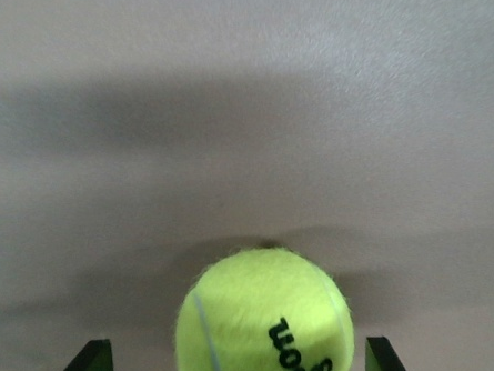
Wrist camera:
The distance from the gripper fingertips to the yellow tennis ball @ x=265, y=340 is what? 3.0 cm
